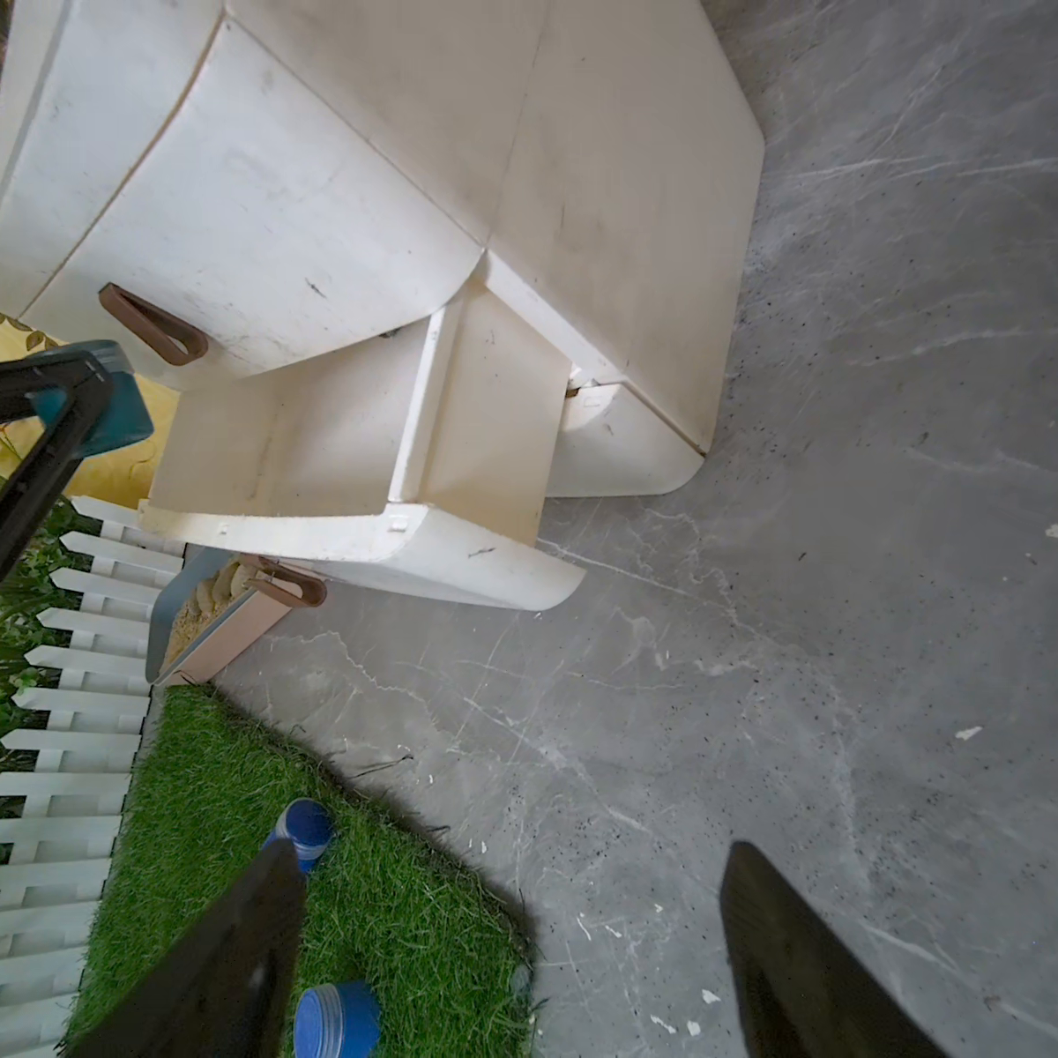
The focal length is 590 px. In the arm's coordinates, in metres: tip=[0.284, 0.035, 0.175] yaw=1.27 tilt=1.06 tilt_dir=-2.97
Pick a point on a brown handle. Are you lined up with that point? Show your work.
Brown handle: pixel (167, 332)
Going straight down, the gripper lands at: (801, 847)
Offset right in the image ≈ -0.142 m
Offset up in the image ≈ 0.163 m
Image right, in the arm's axes = (cos(yaw), sin(yaw)) = (cos(1.27), sin(1.27)) = (0.296, 0.955)
Image up, in the arm's axes = (-sin(yaw), cos(yaw)) = (-0.955, 0.296)
Move = offset right * image right + offset up * image up = -0.142 * (0.296, 0.955) + 0.163 * (-0.955, 0.296) = (-0.198, -0.087) m
New position = tip + move = (0.284, 0.035) + (-0.198, -0.087) = (0.086, -0.052) m
Distance to move = sqrt((-0.198)^2 + (-0.087)^2) = 0.216 m
Lined up (within 0.02 m)? 0.216 >= 0.02, so no
